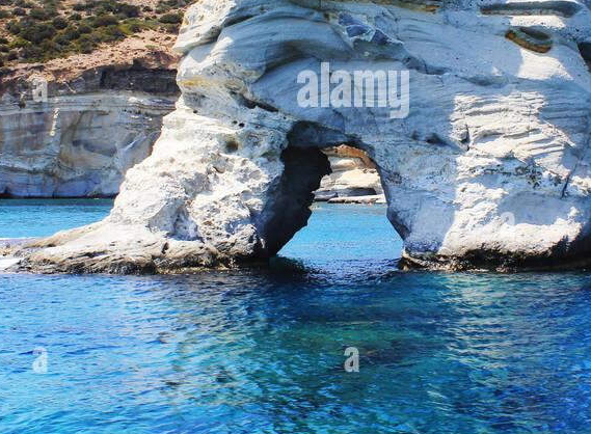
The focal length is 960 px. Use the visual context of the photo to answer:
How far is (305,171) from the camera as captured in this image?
26.7m

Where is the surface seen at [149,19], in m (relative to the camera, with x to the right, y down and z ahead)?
(-12.03, -16.32, 78.55)

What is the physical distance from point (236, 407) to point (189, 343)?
358 centimetres

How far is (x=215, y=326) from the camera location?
1677cm

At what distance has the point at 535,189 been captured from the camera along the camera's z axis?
22.8m

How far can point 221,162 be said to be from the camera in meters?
24.1

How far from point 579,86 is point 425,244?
5.55 metres

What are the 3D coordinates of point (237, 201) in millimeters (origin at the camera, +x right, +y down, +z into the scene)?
(-1433, -392, 23992)

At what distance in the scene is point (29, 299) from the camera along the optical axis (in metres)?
19.9

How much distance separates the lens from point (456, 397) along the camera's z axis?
12258 millimetres

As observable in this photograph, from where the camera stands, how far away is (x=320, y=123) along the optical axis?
78.0 ft

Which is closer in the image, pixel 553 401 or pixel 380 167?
pixel 553 401

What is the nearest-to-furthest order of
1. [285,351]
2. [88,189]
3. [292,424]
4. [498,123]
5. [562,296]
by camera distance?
[292,424] < [285,351] < [562,296] < [498,123] < [88,189]

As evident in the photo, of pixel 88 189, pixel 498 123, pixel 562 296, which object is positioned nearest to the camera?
pixel 562 296

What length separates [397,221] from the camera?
24.5 m

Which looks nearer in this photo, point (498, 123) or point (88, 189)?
point (498, 123)

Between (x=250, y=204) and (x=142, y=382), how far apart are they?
11.0 m

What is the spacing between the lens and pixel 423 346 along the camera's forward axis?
49.3 ft

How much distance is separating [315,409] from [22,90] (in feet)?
174

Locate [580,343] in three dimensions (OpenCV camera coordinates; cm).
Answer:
(448, 198, 1498)

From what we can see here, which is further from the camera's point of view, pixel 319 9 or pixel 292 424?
pixel 319 9

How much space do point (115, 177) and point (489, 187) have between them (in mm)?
44527

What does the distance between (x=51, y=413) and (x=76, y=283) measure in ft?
32.6
